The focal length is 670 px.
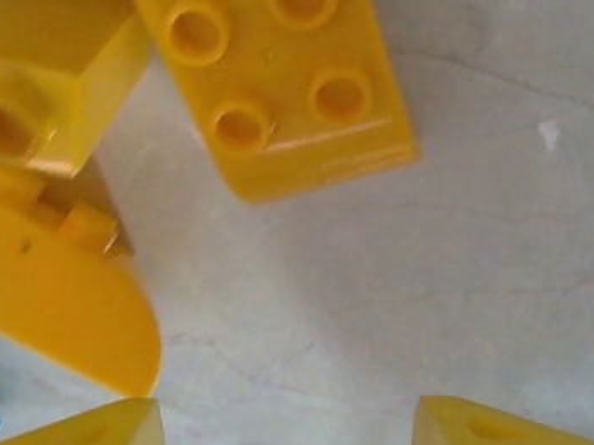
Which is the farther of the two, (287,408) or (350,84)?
(287,408)

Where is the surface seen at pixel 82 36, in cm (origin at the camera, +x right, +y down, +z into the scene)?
(-2.9, -2.5, 8.9)

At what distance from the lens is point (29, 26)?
0.290ft

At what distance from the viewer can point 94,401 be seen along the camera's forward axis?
176 millimetres

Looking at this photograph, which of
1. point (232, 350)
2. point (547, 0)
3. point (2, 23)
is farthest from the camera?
point (232, 350)

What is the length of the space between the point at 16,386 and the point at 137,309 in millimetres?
80

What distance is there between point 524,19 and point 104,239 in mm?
81

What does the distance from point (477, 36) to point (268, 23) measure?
0.040 meters

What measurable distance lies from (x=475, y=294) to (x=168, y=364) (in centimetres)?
7.5

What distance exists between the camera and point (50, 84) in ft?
0.267

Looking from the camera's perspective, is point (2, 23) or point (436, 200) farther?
point (436, 200)

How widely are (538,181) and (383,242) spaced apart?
3.2 cm

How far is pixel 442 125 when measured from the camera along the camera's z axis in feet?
0.402

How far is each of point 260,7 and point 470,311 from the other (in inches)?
3.43

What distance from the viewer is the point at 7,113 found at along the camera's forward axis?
0.275ft

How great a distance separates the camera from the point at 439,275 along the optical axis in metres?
0.143

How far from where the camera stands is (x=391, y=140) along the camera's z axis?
0.355ft

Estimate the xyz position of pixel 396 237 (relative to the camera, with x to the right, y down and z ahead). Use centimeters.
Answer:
(2.0, 0.3, 13.8)

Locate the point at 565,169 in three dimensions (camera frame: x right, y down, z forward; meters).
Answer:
(0.050, -0.010, 0.126)

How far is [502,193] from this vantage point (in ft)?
0.427

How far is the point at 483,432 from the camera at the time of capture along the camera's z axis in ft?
0.266

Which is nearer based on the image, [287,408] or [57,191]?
[57,191]

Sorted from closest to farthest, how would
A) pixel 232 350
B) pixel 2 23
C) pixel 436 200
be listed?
pixel 2 23 → pixel 436 200 → pixel 232 350
